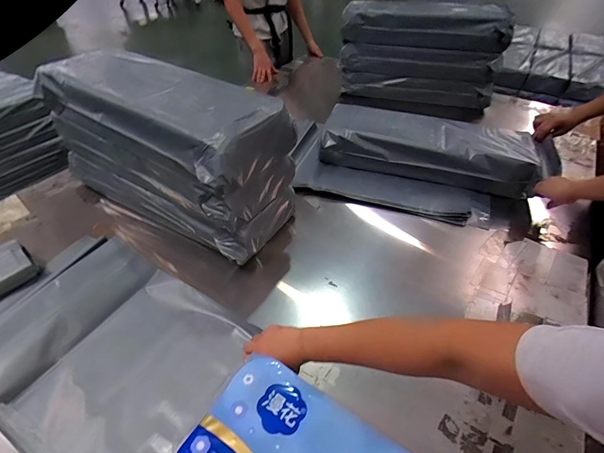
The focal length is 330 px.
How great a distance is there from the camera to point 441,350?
0.35 metres

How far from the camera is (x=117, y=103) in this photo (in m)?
0.65

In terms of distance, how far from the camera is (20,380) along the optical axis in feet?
1.85

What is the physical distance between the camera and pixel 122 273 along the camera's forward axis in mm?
697

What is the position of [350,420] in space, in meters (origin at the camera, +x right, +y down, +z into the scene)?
(0.065, 0.258, 0.437)

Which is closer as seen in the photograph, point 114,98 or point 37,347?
point 37,347

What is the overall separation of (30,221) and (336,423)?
93.3 cm

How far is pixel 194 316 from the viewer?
661 mm

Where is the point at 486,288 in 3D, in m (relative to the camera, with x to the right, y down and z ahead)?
(0.408, 0.136, 0.728)

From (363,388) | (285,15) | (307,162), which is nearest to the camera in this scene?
(363,388)

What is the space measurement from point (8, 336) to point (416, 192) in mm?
1005

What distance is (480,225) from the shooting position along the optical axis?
0.88 m

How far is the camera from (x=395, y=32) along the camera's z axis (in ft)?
4.14

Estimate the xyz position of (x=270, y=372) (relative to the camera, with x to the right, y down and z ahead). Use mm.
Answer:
(-45, 212, 478)

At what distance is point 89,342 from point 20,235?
16.65 inches

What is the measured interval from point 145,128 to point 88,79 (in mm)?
233

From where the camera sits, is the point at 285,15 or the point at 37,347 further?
the point at 285,15

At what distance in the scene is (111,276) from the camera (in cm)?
68.8

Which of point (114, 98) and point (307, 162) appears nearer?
point (114, 98)

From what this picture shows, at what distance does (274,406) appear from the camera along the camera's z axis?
446 millimetres

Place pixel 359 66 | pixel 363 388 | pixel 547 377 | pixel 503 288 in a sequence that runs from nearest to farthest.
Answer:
pixel 547 377 → pixel 363 388 → pixel 503 288 → pixel 359 66

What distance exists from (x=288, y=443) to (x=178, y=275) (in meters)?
0.72

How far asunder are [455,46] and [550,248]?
2.742ft
